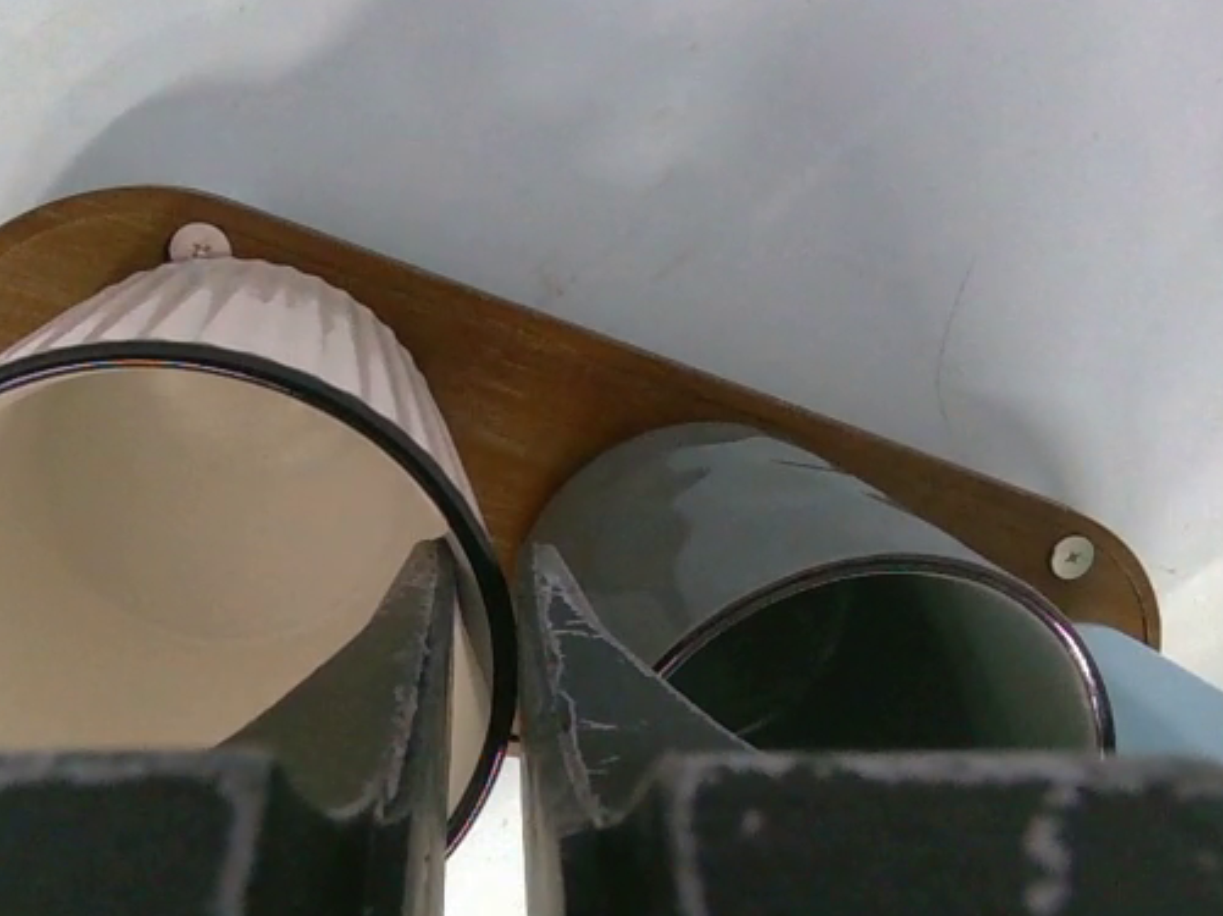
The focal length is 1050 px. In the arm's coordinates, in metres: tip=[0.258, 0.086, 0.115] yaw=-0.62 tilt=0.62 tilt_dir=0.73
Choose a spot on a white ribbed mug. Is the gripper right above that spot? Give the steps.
White ribbed mug: pixel (125, 514)
Spot straight below the gripper: (441, 432)
Offset right in the picture ~ -0.065 m
Offset up in the picture ~ -0.013 m
Picture right, in the arm's axes = (cos(yaw), sin(yaw)) = (cos(-0.62), sin(-0.62)) = (0.814, -0.581)
Picture up, in the arm's axes = (-sin(yaw), cos(yaw)) = (0.581, 0.814)
Move = offset right * picture right + offset up * picture up = -0.065 * (0.814, -0.581) + (-0.013) * (0.581, 0.814) = (-0.060, 0.027) m
Target = tip + move = (0.258, 0.086) + (-0.060, 0.027) = (0.198, 0.113) m
Distance to move = sqrt((-0.060)**2 + 0.027**2) = 0.066 m
Lined up (within 0.02 m)? 0.066 >= 0.02, so no
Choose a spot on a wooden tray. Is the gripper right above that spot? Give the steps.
Wooden tray: pixel (611, 374)
Spot straight below the gripper: (441, 432)
Offset right in the picture ~ 0.037 m
Offset up in the picture ~ 0.010 m
Picture right, in the arm's axes = (cos(yaw), sin(yaw)) = (cos(-0.62), sin(-0.62)) = (0.814, -0.581)
Picture up, in the arm's axes = (-sin(yaw), cos(yaw)) = (0.581, 0.814)
Move = offset right * picture right + offset up * picture up = 0.037 * (0.814, -0.581) + 0.010 * (0.581, 0.814) = (0.036, -0.013) m
Target = tip + move = (0.258, 0.086) + (0.036, -0.013) = (0.294, 0.073) m
Distance to move = sqrt(0.036**2 + (-0.013)**2) = 0.038 m
Lined up (within 0.02 m)? 0.038 >= 0.02, so no
